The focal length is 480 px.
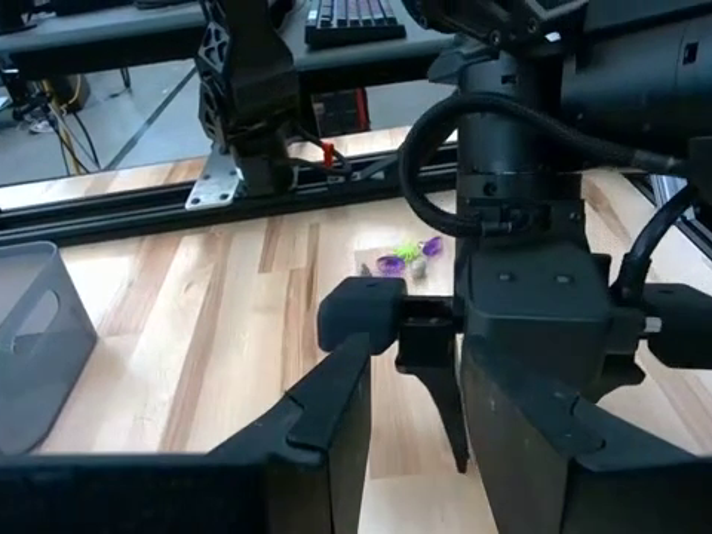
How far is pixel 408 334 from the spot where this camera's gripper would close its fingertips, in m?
0.118

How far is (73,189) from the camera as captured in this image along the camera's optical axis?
62.0cm

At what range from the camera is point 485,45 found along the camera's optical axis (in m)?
0.189

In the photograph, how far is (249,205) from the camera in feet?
1.622

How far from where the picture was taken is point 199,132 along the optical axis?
3063 millimetres

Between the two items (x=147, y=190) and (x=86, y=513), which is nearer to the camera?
(x=86, y=513)

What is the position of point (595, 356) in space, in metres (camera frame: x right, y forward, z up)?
(0.081, 0.160, -0.031)

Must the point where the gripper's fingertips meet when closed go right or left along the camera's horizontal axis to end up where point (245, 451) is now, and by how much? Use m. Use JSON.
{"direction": "left", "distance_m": 0.027}

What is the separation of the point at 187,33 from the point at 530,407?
0.804 meters

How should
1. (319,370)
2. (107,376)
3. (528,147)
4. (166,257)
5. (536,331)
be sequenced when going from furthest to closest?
1. (166,257)
2. (107,376)
3. (528,147)
4. (536,331)
5. (319,370)

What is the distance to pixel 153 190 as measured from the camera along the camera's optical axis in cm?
55.6

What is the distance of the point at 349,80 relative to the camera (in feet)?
2.453

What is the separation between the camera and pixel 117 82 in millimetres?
4314

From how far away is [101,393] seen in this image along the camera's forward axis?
0.343 m

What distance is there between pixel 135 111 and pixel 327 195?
367.5 cm

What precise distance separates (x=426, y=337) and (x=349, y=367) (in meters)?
0.144

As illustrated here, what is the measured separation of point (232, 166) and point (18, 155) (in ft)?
11.366

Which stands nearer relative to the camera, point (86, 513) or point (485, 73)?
point (86, 513)

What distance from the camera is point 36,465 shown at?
1.39 inches

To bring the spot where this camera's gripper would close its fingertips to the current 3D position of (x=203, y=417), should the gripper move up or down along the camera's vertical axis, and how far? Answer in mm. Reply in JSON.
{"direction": "down", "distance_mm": 77}

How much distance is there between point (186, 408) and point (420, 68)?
0.618m

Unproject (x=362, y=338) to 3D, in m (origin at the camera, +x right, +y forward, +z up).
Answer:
(0.001, 0.102, -0.015)

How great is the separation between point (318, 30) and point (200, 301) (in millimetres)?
514

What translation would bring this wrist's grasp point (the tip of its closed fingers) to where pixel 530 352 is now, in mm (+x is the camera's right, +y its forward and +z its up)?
(46, 54, -9)

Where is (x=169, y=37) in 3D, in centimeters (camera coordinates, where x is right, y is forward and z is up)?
(-28.1, 73.5, 34.7)

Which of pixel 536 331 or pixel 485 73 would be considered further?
pixel 485 73

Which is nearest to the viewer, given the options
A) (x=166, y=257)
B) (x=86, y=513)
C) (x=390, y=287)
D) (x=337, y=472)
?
(x=86, y=513)
